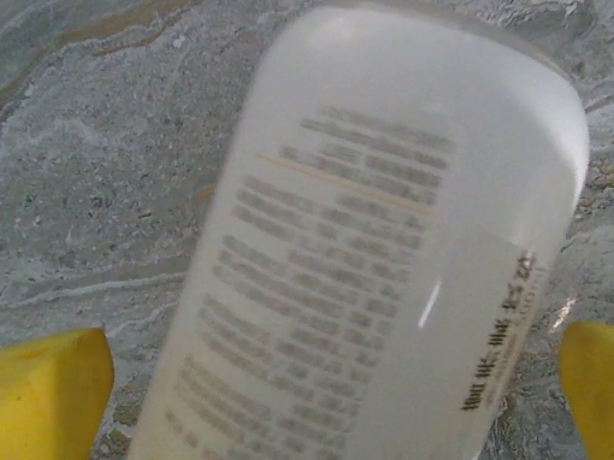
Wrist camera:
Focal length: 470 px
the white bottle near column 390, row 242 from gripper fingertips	36 millimetres
